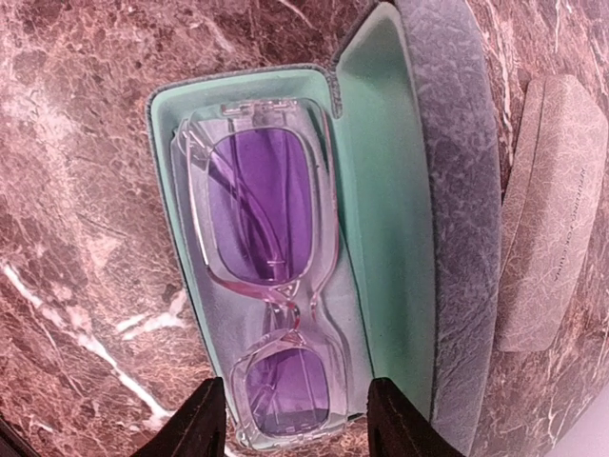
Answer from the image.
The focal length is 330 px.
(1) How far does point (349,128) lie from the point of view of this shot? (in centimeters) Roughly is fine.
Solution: Estimated at 10 cm.
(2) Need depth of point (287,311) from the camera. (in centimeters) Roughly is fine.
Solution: It's 11 cm away.
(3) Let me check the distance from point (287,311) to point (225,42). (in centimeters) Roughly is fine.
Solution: They're about 10 cm apart.
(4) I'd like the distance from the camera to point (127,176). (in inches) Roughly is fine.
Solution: It's about 4 in away.
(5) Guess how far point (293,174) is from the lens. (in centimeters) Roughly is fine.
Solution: I'd estimate 10 cm.
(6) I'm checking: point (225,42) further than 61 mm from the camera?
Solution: Yep
